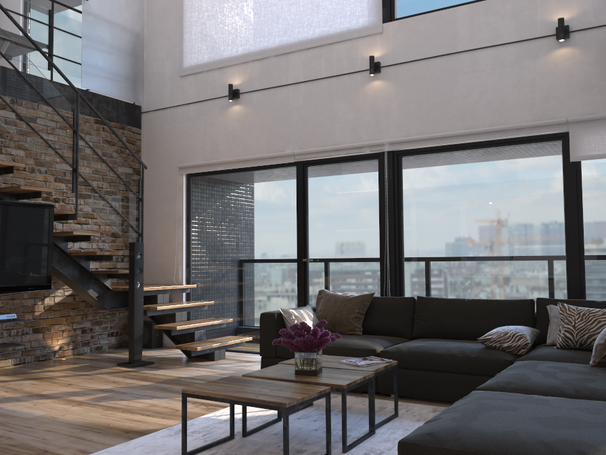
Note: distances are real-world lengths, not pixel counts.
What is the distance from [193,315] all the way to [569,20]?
4894mm

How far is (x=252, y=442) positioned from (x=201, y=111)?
457 centimetres

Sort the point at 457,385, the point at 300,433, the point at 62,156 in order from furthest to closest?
the point at 62,156 > the point at 457,385 > the point at 300,433

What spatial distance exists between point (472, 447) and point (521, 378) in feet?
3.82

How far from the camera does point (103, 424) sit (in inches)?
148

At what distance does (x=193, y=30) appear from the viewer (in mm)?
7100

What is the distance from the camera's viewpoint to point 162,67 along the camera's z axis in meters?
7.36

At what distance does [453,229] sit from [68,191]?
13.5 feet

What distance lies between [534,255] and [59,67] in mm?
5298

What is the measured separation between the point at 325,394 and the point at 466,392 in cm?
144

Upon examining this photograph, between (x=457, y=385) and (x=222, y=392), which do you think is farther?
(x=457, y=385)

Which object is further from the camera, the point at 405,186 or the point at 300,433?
the point at 405,186

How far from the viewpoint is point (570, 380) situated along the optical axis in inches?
120

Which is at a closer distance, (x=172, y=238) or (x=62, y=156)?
(x=62, y=156)

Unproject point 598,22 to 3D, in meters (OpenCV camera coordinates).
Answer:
(2.40, -1.66, 4.83)

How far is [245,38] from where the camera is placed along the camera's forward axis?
22.0 ft

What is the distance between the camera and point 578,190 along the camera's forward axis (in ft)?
16.1

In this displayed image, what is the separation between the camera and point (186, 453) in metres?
3.07

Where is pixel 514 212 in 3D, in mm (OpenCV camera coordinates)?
(1843, -133, 5189)

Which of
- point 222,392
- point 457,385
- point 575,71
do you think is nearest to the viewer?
point 222,392

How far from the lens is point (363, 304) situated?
517 cm

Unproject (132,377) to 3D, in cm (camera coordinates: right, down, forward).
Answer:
(-149, 131, 527)

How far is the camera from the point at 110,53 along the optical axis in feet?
23.1
